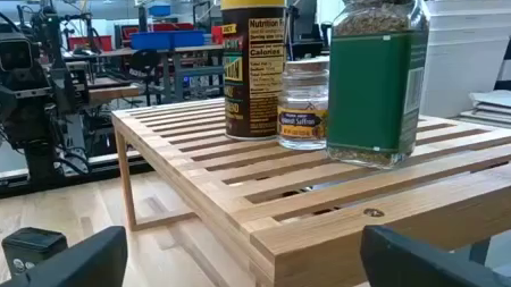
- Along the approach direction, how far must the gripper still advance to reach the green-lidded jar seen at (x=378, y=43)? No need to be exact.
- 4 in
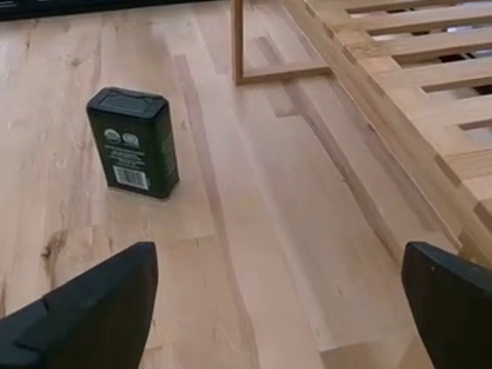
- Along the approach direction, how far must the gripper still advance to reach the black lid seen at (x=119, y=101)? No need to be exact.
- 10 in
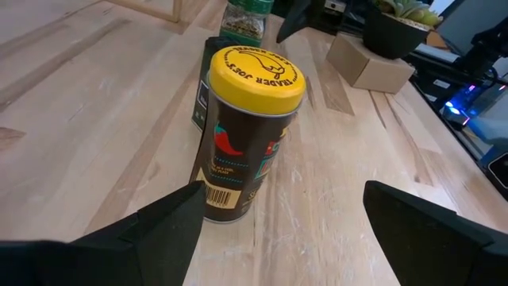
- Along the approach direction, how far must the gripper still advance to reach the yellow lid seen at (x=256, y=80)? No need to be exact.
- 1 in
